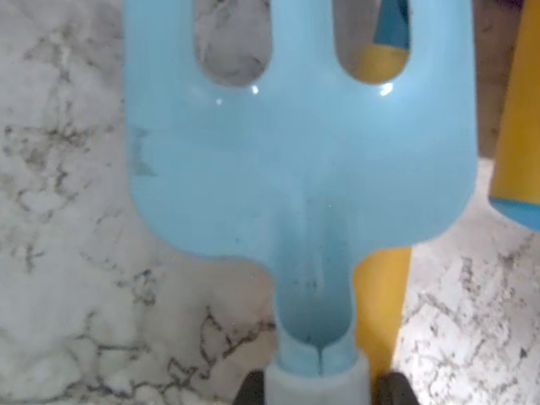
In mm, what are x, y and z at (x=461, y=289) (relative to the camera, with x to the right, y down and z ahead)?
(49, 20, 116)

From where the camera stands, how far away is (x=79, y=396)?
10.5cm

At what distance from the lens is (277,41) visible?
77mm

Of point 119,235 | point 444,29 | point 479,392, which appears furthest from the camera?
point 479,392

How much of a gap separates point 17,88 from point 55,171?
0.02 meters

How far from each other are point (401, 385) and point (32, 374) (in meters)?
0.07

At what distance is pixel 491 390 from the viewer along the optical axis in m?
0.12

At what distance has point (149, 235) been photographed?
0.10 meters

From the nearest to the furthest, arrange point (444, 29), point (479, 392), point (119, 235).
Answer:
point (444, 29) < point (119, 235) < point (479, 392)

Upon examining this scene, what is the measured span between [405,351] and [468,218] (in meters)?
0.03

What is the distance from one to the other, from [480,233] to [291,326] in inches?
2.44

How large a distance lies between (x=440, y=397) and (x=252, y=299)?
0.186 feet

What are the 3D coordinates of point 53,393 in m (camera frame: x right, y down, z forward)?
(-0.043, 0.035, 0.104)

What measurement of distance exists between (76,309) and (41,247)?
14 millimetres

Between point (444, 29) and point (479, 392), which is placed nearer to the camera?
point (444, 29)

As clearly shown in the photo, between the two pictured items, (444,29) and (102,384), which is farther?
(102,384)

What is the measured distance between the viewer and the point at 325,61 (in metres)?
0.08

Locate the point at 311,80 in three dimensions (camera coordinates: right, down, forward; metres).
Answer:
(0.007, -0.019, 0.076)

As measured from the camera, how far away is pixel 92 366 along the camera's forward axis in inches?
4.10

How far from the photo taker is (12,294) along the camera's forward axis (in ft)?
0.32

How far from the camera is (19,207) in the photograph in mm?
95

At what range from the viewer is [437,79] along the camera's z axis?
0.07 meters
